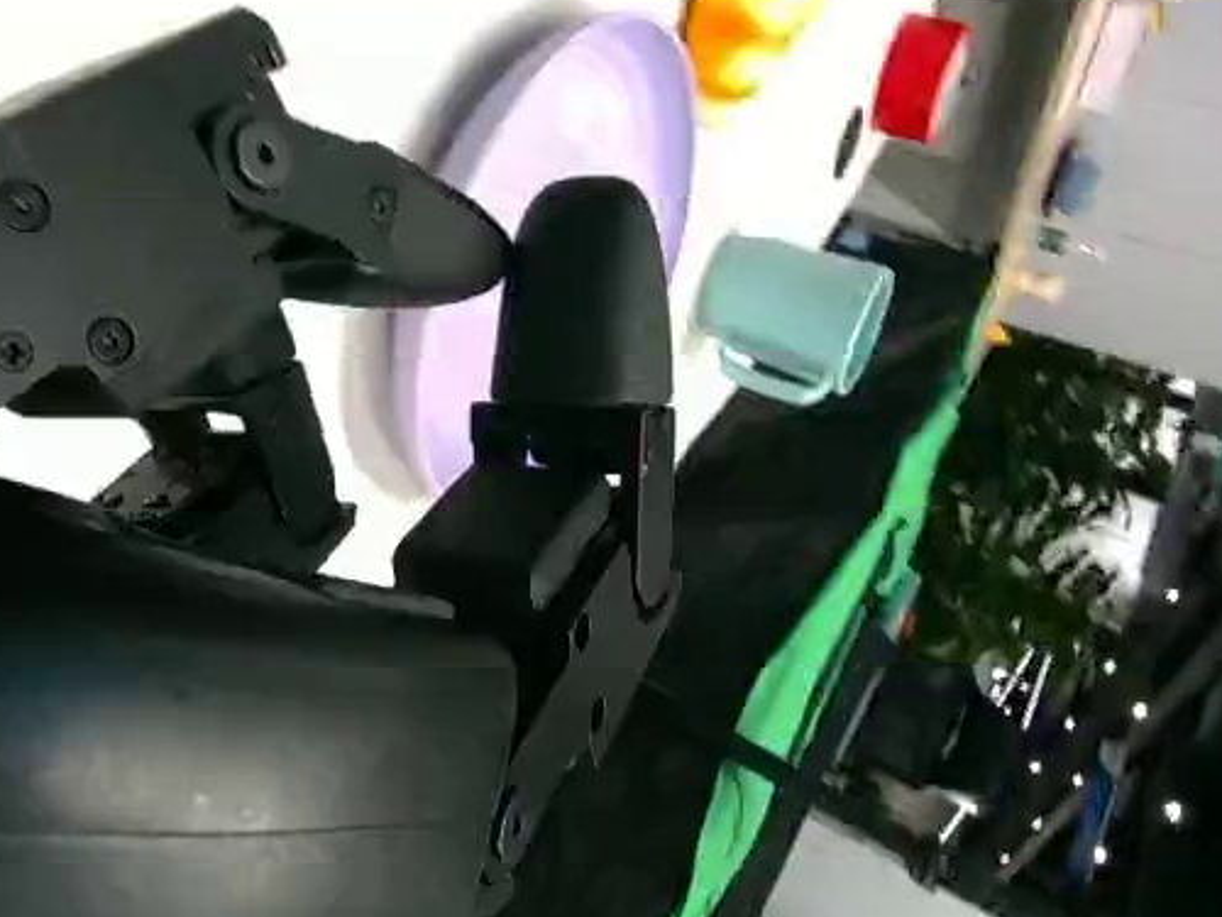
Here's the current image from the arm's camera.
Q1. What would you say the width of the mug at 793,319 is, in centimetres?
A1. 11.5 cm

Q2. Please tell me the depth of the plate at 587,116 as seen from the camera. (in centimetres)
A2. 37.0 cm

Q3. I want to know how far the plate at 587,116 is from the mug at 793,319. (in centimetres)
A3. 22.6 cm

